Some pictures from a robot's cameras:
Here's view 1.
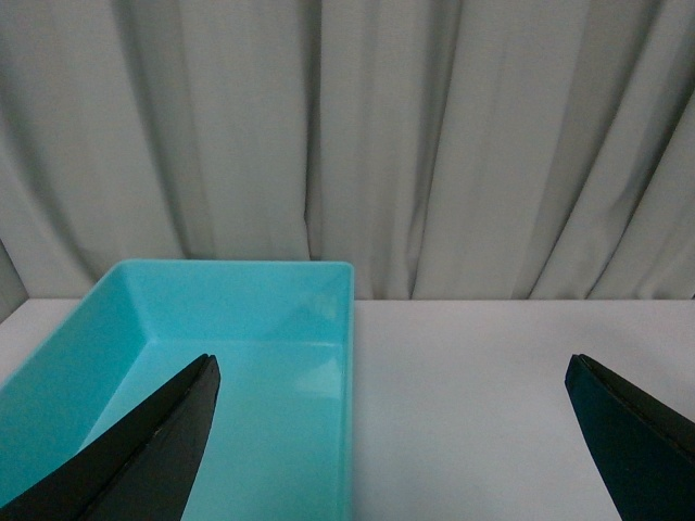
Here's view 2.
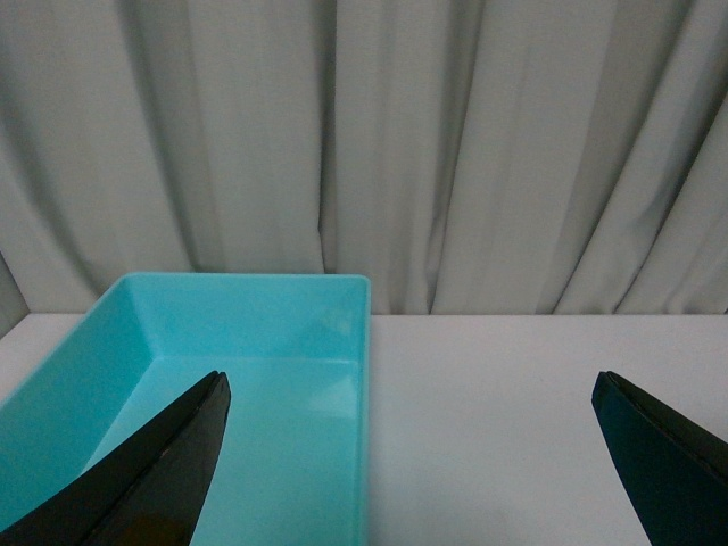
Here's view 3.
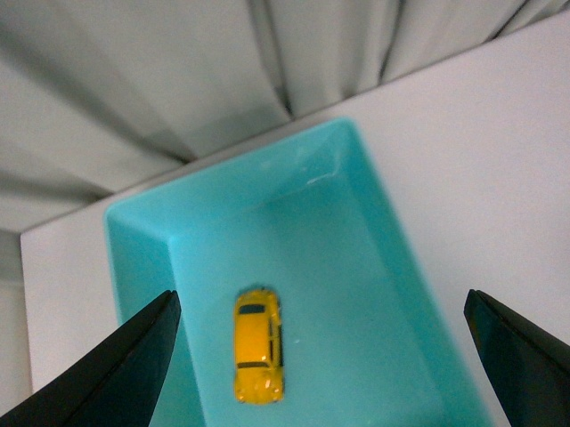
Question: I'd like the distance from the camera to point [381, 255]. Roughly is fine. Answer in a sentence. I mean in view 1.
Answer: The distance between the camera and point [381, 255] comes out to 52cm.

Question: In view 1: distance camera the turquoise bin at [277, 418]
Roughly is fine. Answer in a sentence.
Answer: The range from the camera to the turquoise bin at [277, 418] is 39cm.

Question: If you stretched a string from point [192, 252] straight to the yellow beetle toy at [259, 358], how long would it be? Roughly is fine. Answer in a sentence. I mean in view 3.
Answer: Measured in 3D, the distance from point [192, 252] to the yellow beetle toy at [259, 358] is 15cm.

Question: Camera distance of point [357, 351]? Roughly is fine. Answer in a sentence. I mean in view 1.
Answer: Seen from the camera, point [357, 351] lies at a depth of 47cm.

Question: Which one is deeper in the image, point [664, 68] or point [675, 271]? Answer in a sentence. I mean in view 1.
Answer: Of point [675, 271] and point [664, 68], the more distant from the viewpoint is point [675, 271].

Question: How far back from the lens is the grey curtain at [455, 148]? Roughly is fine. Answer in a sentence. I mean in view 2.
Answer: The photo places the grey curtain at [455, 148] at a depth of 44cm.

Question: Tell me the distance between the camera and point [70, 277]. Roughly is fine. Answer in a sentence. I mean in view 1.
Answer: Point [70, 277] lies at roughly 53cm from the camera.

